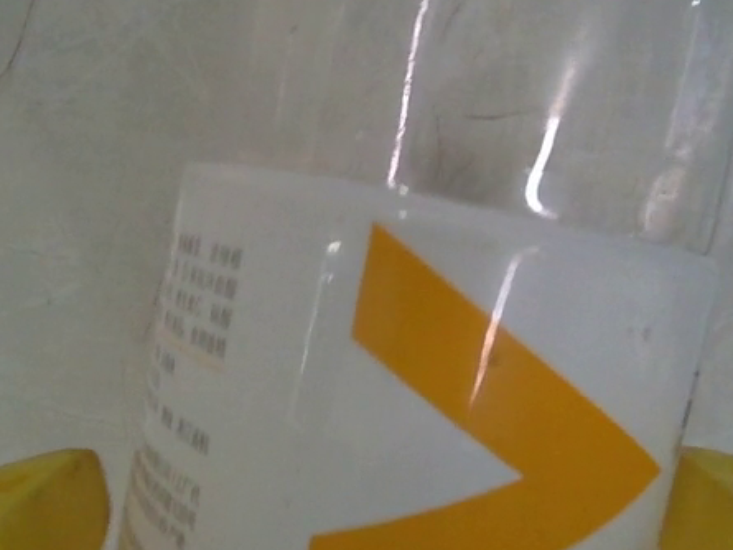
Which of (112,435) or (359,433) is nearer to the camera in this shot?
(359,433)

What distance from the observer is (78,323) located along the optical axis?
123 millimetres

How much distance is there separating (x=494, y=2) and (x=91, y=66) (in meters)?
0.074

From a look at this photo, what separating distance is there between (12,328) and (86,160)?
0.035 m

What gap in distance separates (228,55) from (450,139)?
0.140 feet

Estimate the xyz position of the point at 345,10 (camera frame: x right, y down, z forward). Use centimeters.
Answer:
(-0.4, -4.7, 11.3)

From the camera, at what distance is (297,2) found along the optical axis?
11.3 cm

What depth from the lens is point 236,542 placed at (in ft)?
0.206

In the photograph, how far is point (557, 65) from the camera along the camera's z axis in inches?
4.44

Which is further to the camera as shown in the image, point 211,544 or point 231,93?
point 231,93

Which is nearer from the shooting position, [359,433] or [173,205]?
[359,433]

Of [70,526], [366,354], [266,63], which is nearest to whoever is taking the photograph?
[366,354]

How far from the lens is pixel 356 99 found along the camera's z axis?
11.5cm

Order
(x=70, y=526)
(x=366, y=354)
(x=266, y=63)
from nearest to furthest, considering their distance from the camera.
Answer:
(x=366, y=354) < (x=70, y=526) < (x=266, y=63)

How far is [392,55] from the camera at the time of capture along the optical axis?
114mm

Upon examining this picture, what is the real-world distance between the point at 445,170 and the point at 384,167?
1.1 centimetres

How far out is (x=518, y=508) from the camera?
0.059m

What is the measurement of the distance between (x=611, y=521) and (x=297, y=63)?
8.8 centimetres

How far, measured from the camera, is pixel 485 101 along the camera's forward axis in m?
0.114

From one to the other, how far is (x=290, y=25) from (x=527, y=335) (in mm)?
81

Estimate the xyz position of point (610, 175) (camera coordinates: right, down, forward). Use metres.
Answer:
(0.044, -0.018, 0.115)

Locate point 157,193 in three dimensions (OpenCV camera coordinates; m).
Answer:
(-0.038, -0.015, 0.119)

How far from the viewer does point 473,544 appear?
5.8 centimetres
